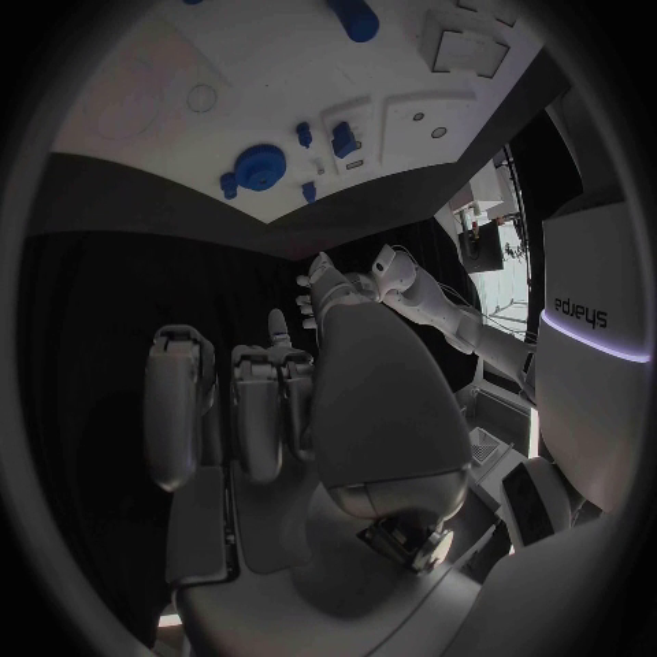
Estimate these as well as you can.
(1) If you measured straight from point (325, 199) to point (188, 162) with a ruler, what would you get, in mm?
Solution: About 257mm.
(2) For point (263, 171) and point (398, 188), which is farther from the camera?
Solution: Point (398, 188).
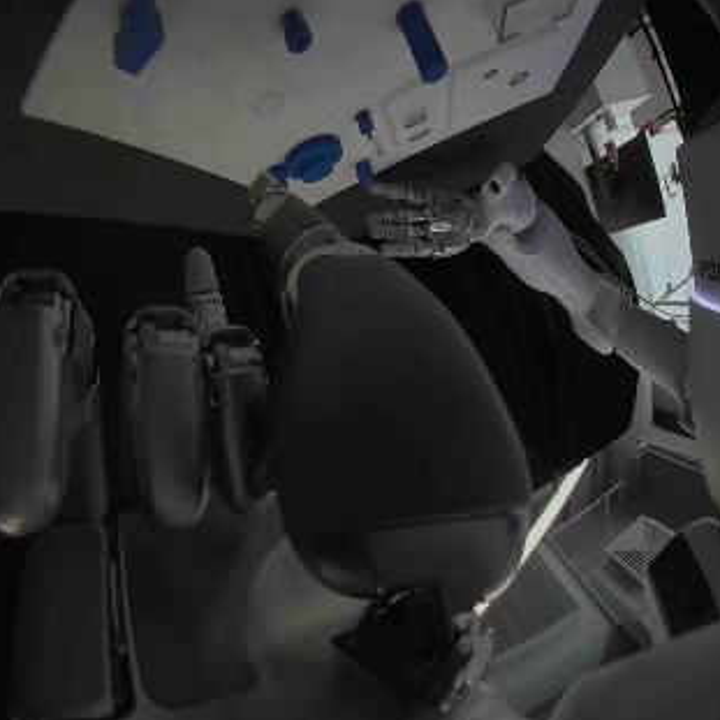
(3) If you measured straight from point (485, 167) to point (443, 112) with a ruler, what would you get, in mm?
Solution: About 384mm.
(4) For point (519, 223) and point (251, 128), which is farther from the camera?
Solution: Point (519, 223).
